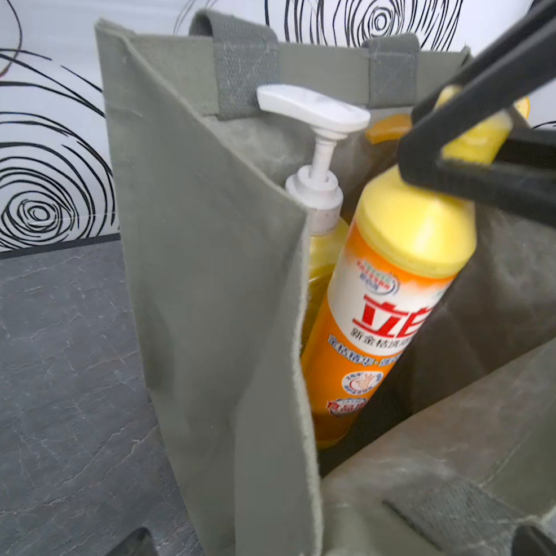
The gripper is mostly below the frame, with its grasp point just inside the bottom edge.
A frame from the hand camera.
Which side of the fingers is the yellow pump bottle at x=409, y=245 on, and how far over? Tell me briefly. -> 3.0 cm to the right, roughly.
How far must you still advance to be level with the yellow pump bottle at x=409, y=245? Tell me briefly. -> About 8.3 cm, forward only.
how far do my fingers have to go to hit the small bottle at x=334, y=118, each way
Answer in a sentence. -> Shift 0.1 cm to the right, 8.9 cm up and 14.5 cm forward.
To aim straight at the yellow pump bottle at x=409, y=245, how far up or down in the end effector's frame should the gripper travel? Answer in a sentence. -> Moving 4.7 cm up aligns it.
